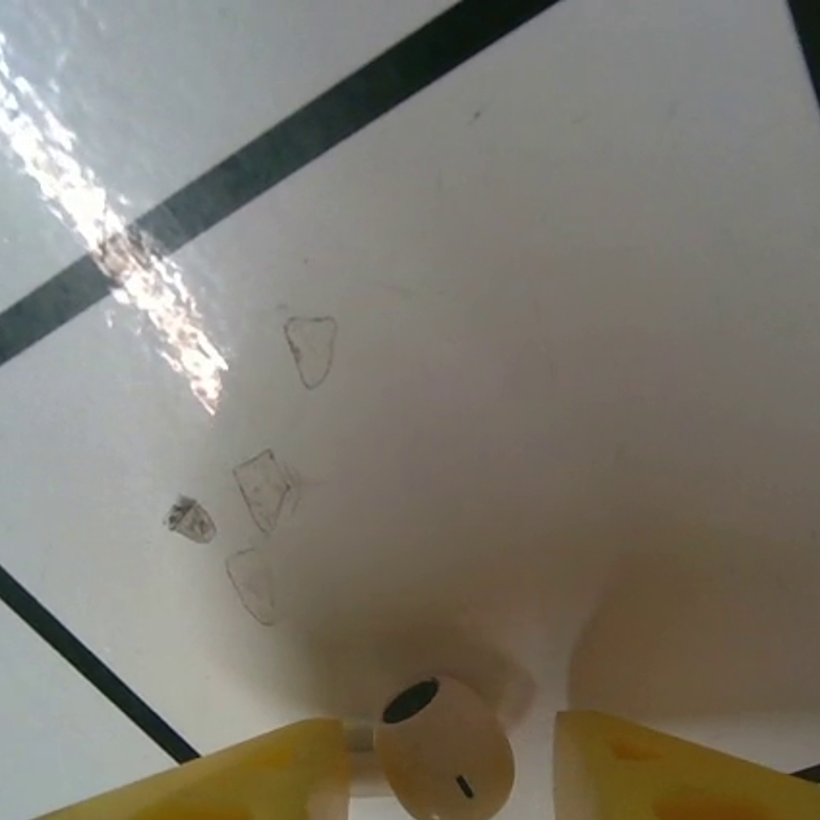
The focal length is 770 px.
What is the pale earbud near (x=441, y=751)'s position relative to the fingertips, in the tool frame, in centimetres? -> 0.1 cm to the left, 0.4 cm up, 0.3 cm back
